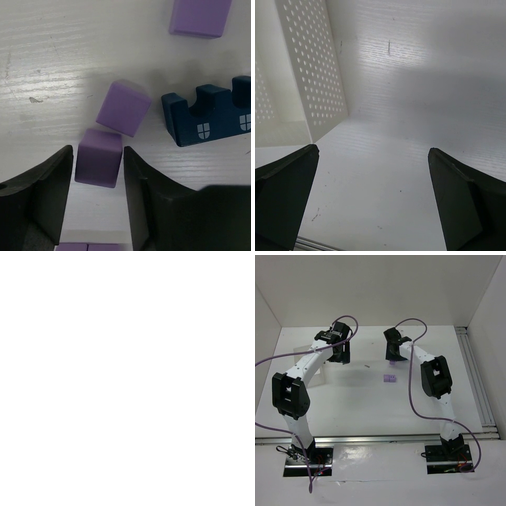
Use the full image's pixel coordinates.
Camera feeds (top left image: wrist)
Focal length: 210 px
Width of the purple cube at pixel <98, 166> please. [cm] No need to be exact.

Roughly 3 centimetres.

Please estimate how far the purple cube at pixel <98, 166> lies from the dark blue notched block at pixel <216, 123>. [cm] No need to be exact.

8 centimetres

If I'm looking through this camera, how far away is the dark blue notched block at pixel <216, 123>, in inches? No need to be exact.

5 inches.

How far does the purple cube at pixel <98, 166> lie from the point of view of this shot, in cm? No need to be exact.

14 centimetres from the camera.

